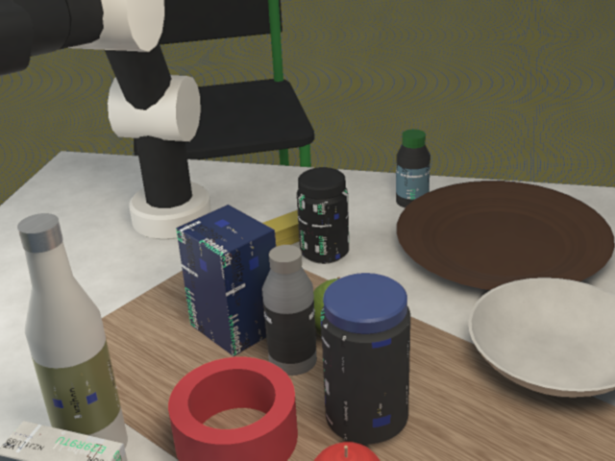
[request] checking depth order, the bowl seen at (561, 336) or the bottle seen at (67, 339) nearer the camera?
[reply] Closer: the bottle
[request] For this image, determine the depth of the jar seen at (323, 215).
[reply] Maybe 936 mm.
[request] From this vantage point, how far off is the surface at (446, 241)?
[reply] Depth: 999 mm.
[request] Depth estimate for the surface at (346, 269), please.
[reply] Its depth is about 965 mm.
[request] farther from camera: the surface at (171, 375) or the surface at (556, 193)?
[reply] The surface at (556, 193).
